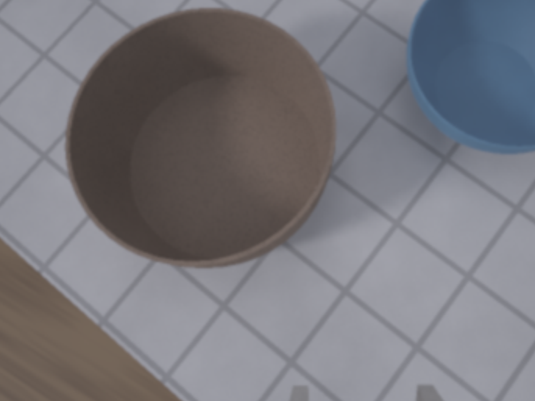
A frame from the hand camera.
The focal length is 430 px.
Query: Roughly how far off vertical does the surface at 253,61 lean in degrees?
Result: 11 degrees
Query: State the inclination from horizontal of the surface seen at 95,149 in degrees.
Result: 84 degrees
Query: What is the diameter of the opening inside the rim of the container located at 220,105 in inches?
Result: 3.9 inches
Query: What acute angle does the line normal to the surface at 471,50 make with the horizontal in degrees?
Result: 89 degrees
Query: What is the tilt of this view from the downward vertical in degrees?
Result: 16 degrees
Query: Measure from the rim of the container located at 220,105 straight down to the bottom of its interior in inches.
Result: 1.6 inches
